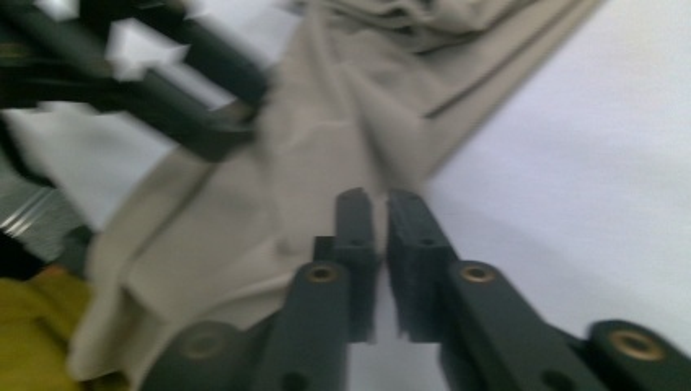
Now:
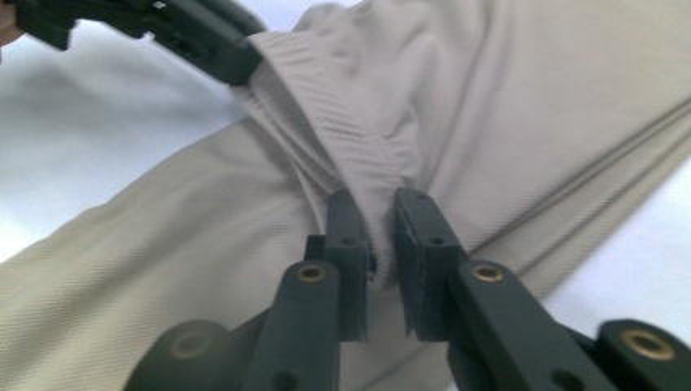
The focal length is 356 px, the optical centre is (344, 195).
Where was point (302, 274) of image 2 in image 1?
on the gripper
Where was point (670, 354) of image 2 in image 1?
on the gripper
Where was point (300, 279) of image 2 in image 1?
on the gripper
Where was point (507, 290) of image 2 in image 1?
on the gripper
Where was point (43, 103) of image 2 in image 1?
hidden
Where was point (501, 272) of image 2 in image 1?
on the gripper
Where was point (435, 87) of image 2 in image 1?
out of view
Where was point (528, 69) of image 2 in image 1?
out of view
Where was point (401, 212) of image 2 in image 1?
on the gripper
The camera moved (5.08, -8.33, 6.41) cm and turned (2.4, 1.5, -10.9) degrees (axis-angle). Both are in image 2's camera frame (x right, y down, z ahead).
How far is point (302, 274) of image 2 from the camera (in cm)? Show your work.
In image 1: it moves with the camera, so can't triangulate
Estimated depth ≈ 6.5 cm
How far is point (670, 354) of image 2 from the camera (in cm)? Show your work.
In image 1: it moves with the camera, so can't triangulate
Estimated depth ≈ 4.8 cm
